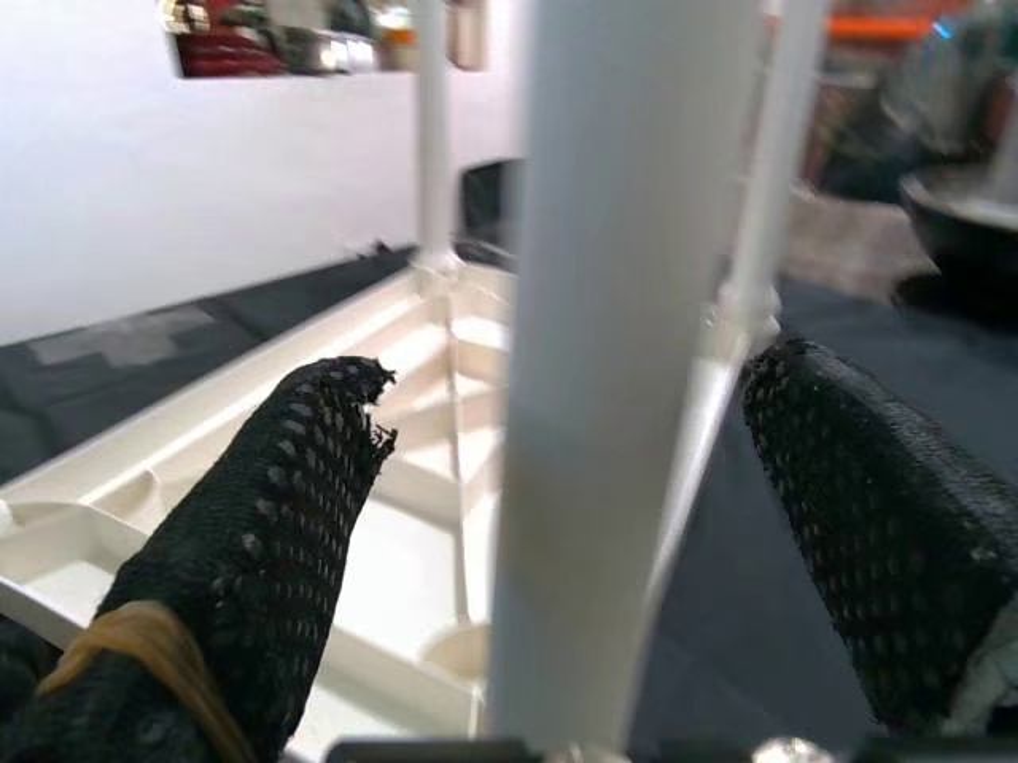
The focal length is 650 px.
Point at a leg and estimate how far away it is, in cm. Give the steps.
Location: (613, 367)
Endpoints: (510, 364), (689, 378)
Apparent span = √((689 − 510)² + (378 − 364)²) = 180 px
Actual span ≈ 2.8 cm
Depth = focal length × actual span ÷ apparent span = 650 × 2.8 ÷ 180 = 10.1 cm
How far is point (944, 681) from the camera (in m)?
0.061
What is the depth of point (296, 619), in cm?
6.8
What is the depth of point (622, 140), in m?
0.090
